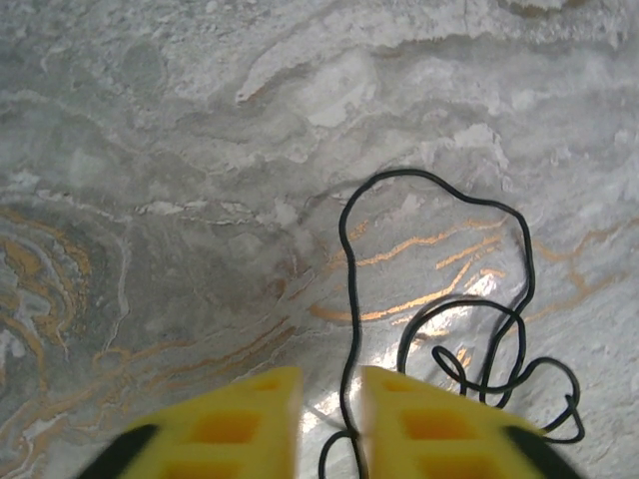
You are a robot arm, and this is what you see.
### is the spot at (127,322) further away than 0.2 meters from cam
No.

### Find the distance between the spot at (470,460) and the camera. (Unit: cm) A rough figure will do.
6

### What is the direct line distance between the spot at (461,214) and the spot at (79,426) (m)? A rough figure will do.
0.12

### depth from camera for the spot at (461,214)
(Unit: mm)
116

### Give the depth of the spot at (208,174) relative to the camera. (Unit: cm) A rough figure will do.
10

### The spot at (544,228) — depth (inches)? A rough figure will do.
5

